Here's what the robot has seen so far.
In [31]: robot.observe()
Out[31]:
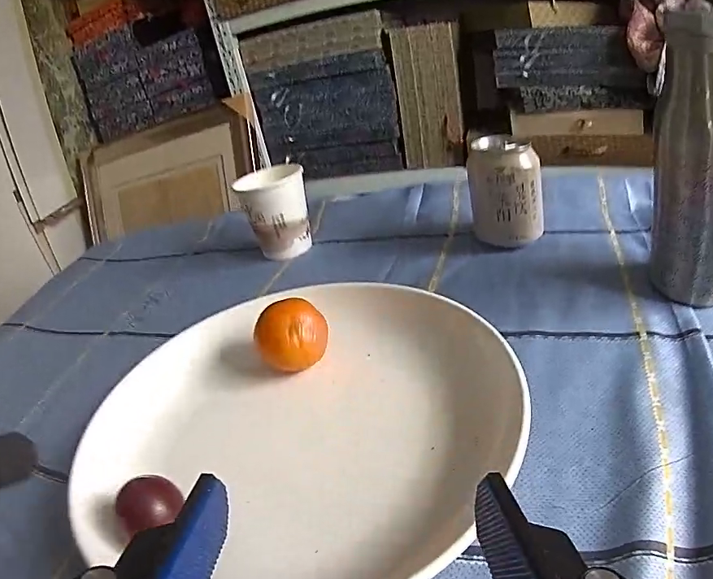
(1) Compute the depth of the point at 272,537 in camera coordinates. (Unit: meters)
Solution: 0.220
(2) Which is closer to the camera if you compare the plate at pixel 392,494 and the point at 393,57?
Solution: plate at pixel 392,494
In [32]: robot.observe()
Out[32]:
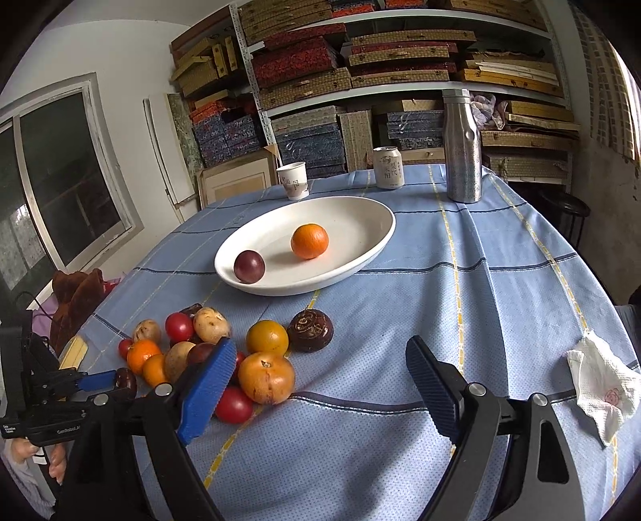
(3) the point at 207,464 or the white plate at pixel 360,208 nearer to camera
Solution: point at 207,464
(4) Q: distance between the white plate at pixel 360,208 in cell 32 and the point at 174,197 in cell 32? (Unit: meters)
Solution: 1.529
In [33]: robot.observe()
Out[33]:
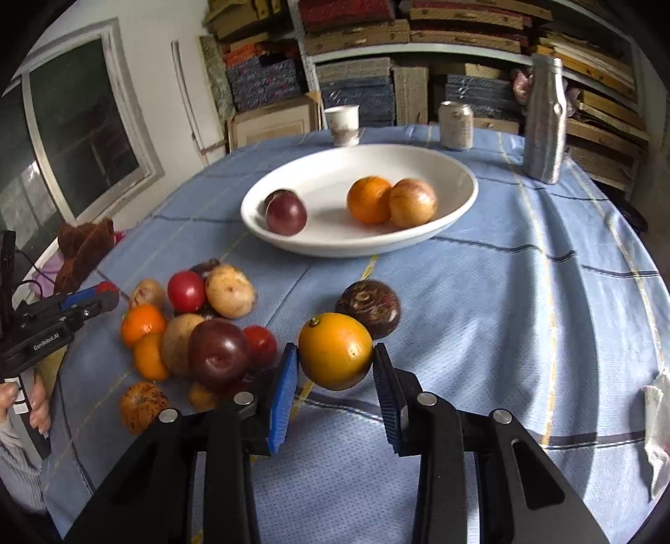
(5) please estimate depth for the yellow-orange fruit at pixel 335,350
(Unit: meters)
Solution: 0.108
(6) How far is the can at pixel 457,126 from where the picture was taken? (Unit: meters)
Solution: 0.357
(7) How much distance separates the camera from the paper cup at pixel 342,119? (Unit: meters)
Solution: 0.436
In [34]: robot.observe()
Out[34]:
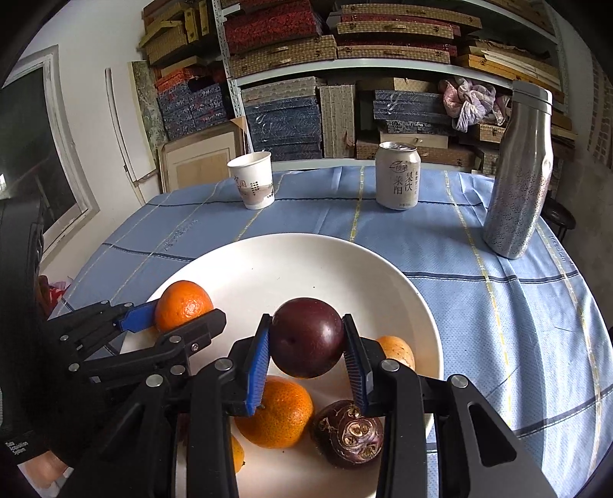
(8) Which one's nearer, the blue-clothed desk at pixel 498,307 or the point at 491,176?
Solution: blue-clothed desk at pixel 498,307
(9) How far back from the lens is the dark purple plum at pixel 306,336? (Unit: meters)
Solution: 0.098
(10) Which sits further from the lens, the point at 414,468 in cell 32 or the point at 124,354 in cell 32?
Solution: point at 124,354 in cell 32
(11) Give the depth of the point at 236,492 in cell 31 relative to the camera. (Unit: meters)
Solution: 0.251
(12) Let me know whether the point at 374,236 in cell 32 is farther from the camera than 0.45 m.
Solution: Nope
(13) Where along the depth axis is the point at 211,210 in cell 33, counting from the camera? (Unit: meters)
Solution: 0.369
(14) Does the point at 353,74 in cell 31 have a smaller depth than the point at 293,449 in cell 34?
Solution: Nope
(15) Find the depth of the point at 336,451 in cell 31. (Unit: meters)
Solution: 0.264
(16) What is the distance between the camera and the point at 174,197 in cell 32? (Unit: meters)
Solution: 1.404
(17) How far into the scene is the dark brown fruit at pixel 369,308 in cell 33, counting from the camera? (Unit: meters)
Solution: 0.155
